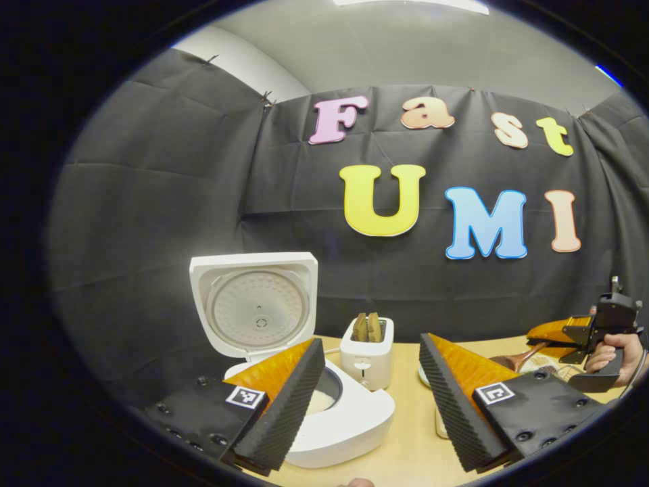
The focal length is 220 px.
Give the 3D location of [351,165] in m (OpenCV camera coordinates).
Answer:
(0.107, -0.397, 0.903)

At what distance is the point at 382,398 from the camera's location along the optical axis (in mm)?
259

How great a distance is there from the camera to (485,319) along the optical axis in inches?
25.91

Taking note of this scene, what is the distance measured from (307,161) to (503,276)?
1060 mm

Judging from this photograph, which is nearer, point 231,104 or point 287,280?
point 287,280

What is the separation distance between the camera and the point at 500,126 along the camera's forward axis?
60.2 centimetres

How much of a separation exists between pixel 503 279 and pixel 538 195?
452 millimetres

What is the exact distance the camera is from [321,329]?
3.091ft

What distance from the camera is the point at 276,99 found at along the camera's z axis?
1.214m

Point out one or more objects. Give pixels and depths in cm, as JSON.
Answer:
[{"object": "white rice cooker", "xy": [316, 407], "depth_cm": 37.5}]

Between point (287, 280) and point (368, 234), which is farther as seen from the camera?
point (368, 234)

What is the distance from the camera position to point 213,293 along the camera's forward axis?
0.359m

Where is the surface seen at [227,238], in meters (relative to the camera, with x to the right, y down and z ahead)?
(-0.477, -0.029, 0.981)

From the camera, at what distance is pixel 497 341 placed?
0.573 meters

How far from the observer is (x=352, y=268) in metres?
0.882

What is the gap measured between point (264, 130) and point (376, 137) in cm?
69.2

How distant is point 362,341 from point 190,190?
92.3 cm

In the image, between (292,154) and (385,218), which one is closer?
(385,218)
